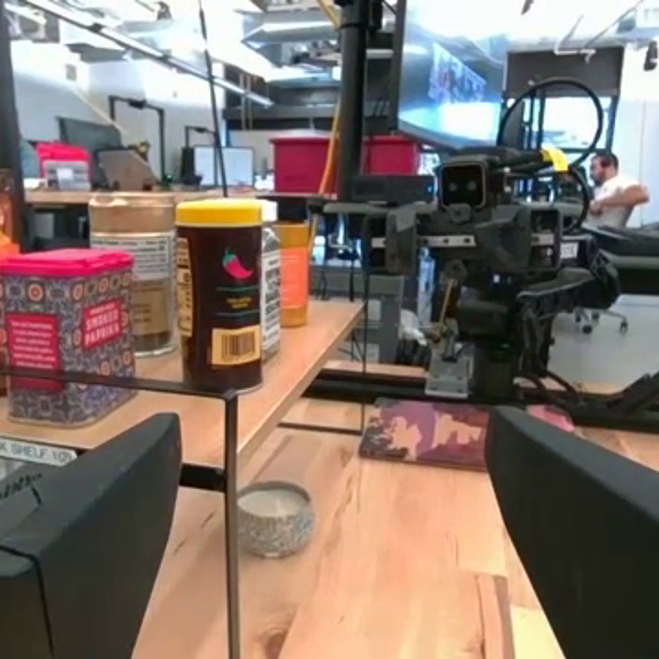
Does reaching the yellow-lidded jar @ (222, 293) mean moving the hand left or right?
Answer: left
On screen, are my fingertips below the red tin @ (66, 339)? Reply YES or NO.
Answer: YES
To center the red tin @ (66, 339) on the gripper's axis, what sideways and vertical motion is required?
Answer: left: 11.4 cm, down: 4.2 cm
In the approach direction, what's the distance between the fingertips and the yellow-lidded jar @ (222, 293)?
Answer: 21.7 cm
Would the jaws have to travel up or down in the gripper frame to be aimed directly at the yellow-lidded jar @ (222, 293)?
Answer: down
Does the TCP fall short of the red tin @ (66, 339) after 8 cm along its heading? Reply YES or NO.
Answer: YES
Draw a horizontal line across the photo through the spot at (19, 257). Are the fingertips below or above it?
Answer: below
